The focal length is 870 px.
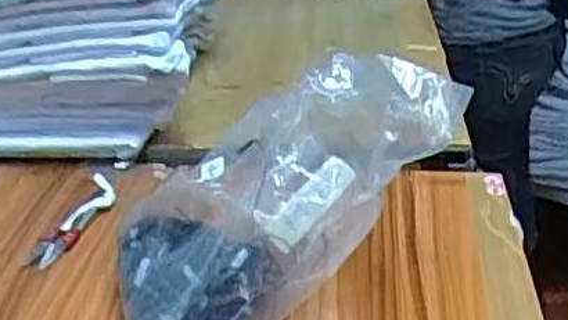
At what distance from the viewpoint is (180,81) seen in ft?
2.440

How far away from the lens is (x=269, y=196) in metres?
0.587

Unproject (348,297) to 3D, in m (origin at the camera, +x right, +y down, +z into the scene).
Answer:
(0.045, 0.096, 0.610)

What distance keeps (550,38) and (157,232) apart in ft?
2.980

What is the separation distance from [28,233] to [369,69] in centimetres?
29.8

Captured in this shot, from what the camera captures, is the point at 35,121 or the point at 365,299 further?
the point at 35,121

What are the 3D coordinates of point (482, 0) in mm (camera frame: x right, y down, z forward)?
(287, -230, 1238)

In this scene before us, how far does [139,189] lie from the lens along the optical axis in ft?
2.498

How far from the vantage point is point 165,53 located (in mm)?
728

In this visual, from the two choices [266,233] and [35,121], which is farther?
[35,121]

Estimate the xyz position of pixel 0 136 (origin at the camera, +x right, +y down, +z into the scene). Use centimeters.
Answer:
(-24.7, -2.1, 77.6)

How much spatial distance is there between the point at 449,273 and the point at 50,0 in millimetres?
381

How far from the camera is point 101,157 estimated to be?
30.30 inches

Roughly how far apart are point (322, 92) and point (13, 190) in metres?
0.338

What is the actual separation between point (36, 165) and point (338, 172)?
0.297 m

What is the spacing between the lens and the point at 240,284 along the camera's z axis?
0.572m

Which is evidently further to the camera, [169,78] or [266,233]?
[169,78]

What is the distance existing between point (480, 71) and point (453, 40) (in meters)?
0.061

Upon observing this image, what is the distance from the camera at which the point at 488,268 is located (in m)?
0.636

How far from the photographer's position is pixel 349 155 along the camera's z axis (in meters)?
0.636

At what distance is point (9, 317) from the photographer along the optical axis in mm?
594
